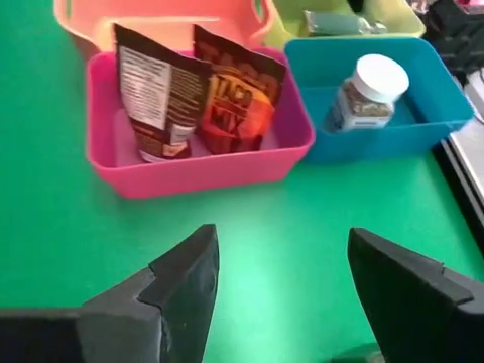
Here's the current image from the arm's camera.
Q1. To line up with the white-capped jar, should the gripper head left or head right?
A1. right

Q2. Is the Euclidean distance from the gripper fingertips to the pink tray at pixel [142, 180] at most 150 millimeters?
A2. no

Q3. in the photo, which way should the gripper shift sideways to get out of the way of the blue bin at pixel [434, 112]?
A3. left

Q4. Would the fingertips go beyond being level with the white-capped jar if the gripper moved 100 millimeters the way it points?
A4. no

